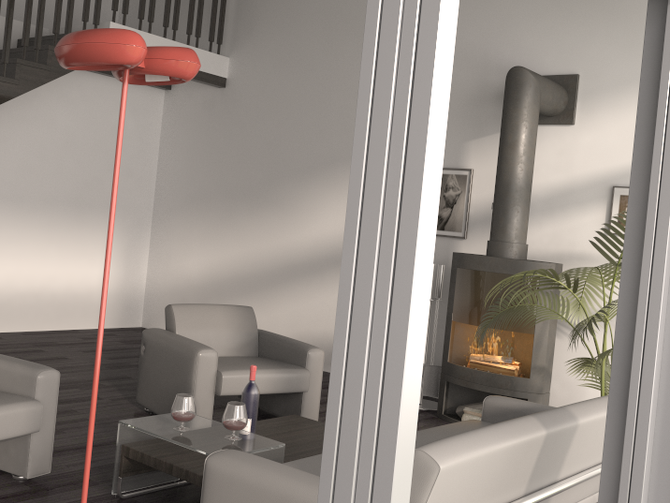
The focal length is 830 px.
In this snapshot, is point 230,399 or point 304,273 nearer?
point 230,399

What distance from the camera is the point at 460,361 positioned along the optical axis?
6339 mm

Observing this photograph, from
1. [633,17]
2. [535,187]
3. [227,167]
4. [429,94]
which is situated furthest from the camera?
[227,167]

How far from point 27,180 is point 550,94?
199 inches

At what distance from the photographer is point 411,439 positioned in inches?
54.5

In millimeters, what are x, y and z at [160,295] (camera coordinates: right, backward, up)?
(-1933, -9209, -486)

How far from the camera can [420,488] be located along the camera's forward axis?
2450mm

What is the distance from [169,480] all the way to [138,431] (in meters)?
0.35

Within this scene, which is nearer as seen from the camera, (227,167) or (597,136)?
(597,136)

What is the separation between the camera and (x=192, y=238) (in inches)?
351

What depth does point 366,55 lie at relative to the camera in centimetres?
142

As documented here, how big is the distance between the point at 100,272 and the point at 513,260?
488cm

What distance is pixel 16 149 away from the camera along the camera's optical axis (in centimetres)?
800

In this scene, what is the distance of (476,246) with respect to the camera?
6773mm

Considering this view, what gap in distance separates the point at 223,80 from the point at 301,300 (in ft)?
8.31

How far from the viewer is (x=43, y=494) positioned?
379 cm

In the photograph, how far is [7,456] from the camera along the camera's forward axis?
3943mm

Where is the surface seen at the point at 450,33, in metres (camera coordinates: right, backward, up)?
(0.19, -1.36, 0.36)

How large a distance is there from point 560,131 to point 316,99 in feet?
8.27

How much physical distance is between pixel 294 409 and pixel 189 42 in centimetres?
437

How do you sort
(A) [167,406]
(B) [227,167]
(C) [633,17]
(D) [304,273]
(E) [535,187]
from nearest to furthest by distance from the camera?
(A) [167,406] → (C) [633,17] → (E) [535,187] → (D) [304,273] → (B) [227,167]

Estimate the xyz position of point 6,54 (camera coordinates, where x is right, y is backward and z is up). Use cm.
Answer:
(-271, -679, 162)
